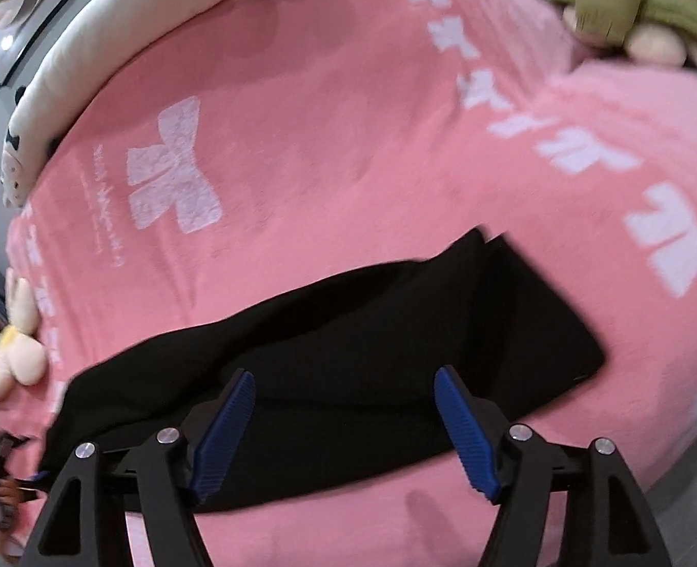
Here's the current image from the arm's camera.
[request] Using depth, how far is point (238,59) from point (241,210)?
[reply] around 30.4 cm
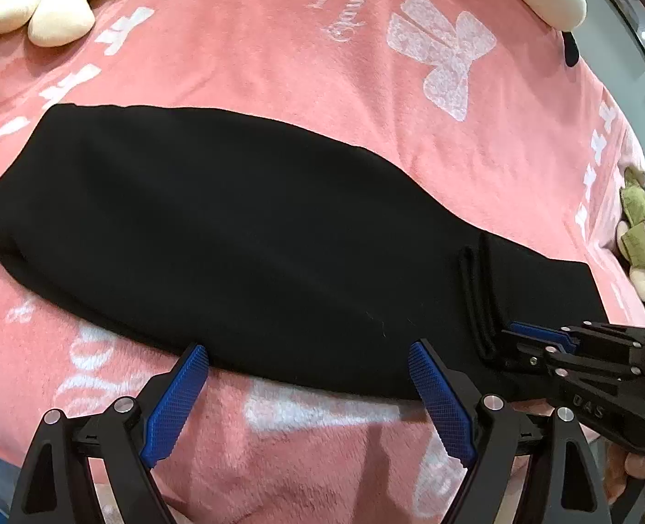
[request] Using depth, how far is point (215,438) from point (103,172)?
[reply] around 15.9 cm
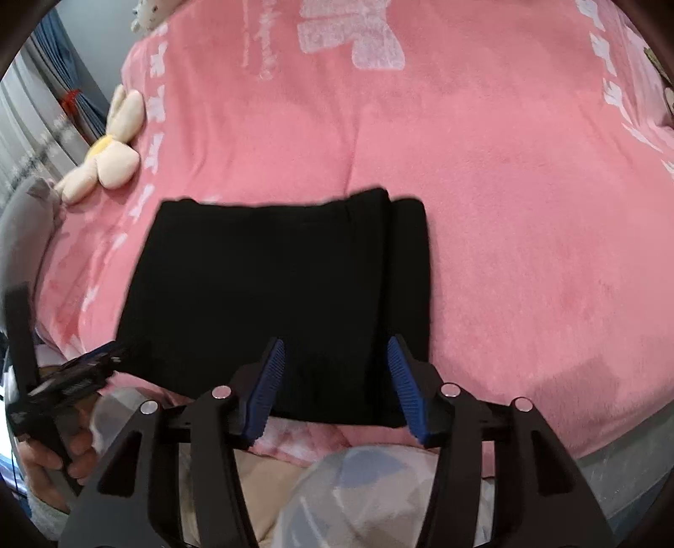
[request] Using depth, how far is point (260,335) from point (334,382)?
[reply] around 5.9 cm
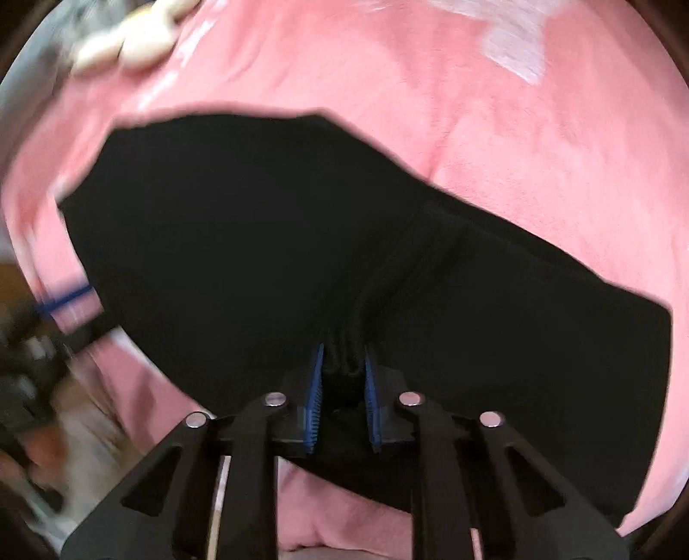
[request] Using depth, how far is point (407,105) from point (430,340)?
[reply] around 29.4 cm
